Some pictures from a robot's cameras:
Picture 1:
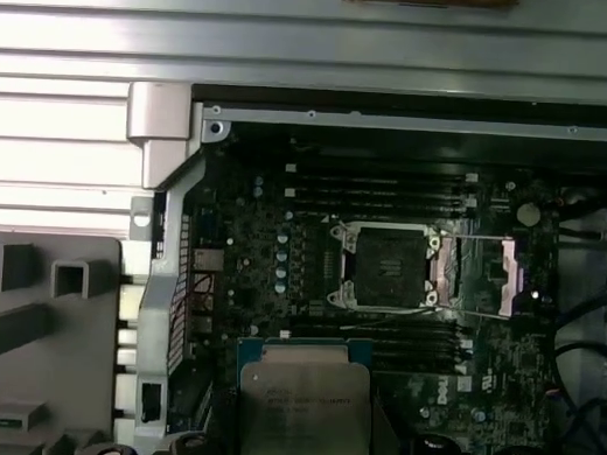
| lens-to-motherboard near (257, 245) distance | 38.7 cm |
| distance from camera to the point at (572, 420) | 40.7 cm |
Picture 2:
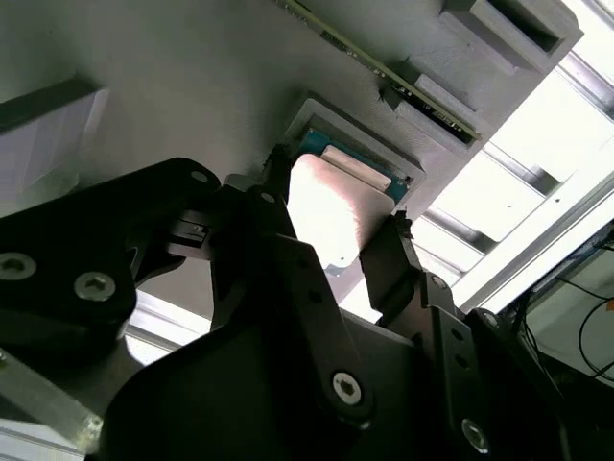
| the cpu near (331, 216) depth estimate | 14.6 cm |
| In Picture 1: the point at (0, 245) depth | 35.2 cm |
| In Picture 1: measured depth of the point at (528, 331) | 40.0 cm |
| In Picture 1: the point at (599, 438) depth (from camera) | 40.9 cm |
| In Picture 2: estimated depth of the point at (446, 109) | 13.3 cm |
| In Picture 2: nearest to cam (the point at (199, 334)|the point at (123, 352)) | the point at (123, 352) |
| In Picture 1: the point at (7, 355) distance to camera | 38.8 cm |
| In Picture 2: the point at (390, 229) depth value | 14.4 cm |
